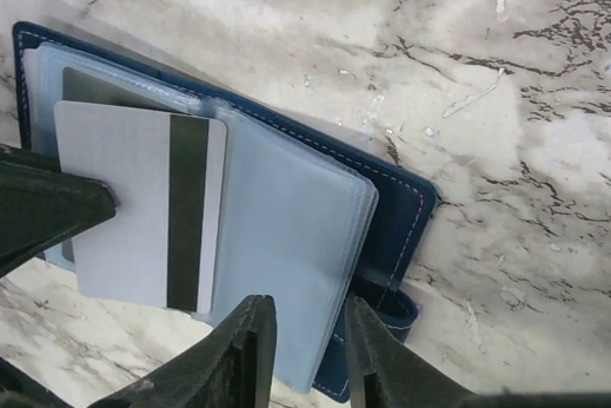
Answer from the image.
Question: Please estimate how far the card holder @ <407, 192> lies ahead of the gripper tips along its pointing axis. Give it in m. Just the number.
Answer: 0.032

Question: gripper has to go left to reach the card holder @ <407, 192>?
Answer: no

